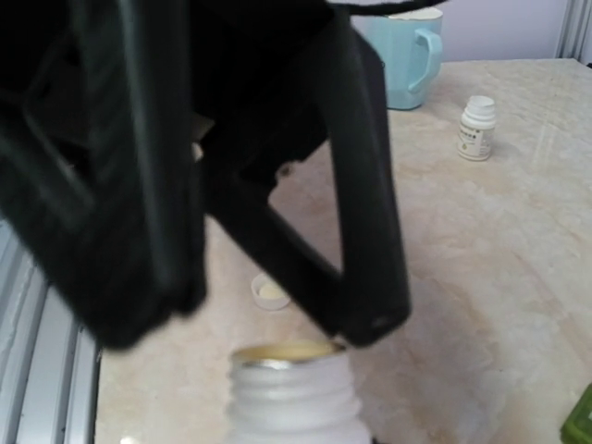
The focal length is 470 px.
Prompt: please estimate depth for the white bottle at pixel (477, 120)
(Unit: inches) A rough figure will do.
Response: 17 inches.

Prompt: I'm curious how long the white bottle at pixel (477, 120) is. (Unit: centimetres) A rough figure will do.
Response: 6 centimetres.

